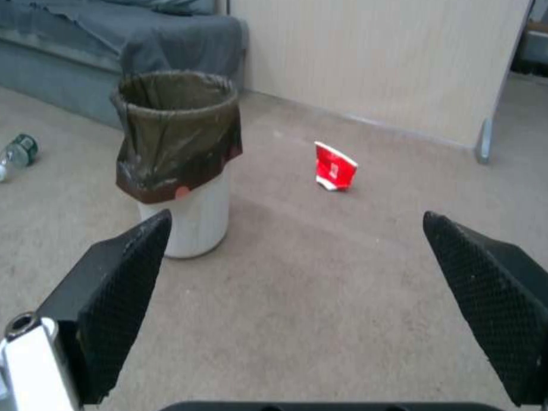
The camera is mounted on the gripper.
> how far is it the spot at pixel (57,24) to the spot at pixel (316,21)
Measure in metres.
approx 1.064 m
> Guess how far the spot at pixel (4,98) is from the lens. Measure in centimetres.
Somewhere near 118.2 cm.
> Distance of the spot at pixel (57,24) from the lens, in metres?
It's 1.021 m away.
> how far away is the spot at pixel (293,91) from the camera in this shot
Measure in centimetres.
Roughly 155.7 cm.
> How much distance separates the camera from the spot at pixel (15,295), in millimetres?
521 mm or so.
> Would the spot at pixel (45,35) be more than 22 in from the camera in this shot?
Yes
